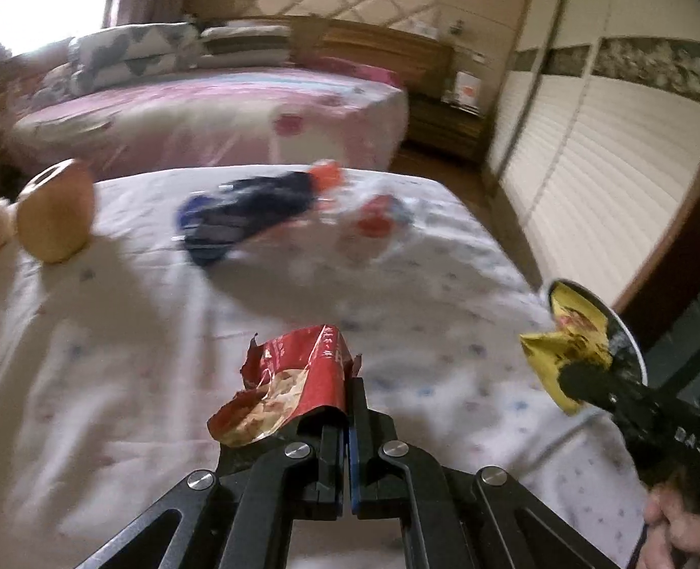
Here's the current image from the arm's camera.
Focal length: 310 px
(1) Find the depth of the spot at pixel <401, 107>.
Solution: Close to 158.9 cm.
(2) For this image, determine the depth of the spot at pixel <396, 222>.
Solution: It's roughly 24.0 cm from the lens.
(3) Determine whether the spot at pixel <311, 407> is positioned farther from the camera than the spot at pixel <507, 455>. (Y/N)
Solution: N
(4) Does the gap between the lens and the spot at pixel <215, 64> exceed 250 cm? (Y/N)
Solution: N
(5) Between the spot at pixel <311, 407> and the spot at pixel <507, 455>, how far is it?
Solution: Just about 13.7 cm.
